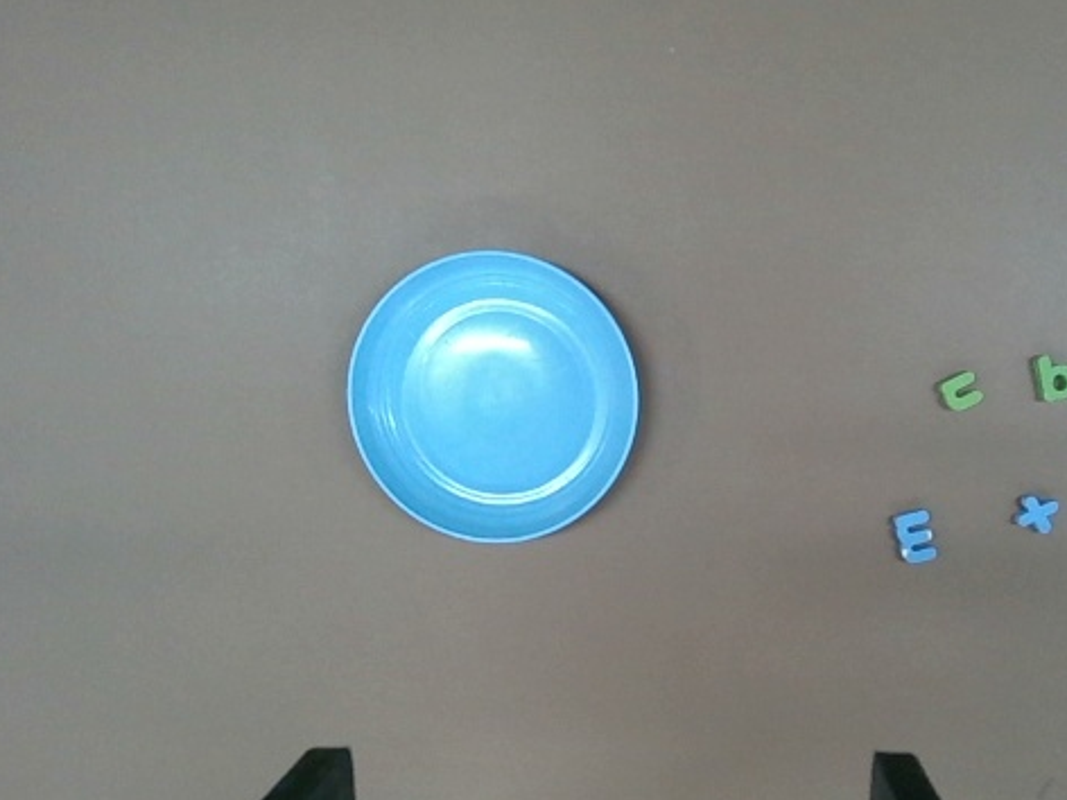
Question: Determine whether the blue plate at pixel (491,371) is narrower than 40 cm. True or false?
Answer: true

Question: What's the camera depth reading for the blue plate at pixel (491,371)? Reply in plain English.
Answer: Depth: 61.5 cm.

